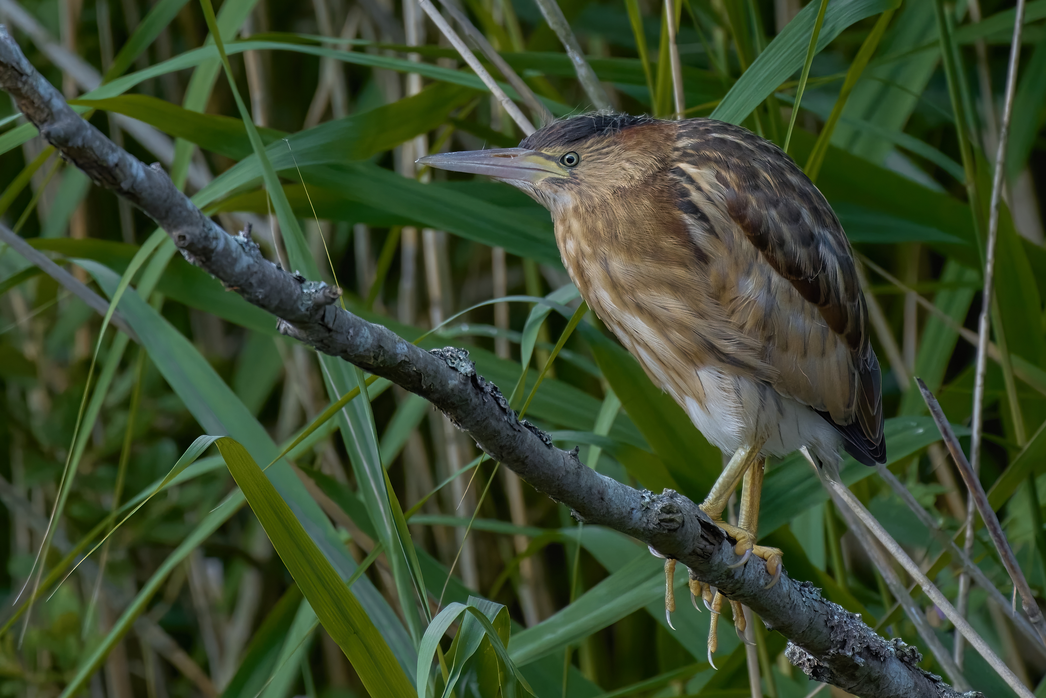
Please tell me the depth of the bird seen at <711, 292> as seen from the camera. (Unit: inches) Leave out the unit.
22.2
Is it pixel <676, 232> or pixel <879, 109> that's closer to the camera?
pixel <676, 232>
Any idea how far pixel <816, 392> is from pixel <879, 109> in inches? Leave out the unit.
6.6
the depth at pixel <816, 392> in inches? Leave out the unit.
23.1
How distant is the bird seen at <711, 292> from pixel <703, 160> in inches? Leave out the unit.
2.1
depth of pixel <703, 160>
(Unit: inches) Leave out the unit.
22.7
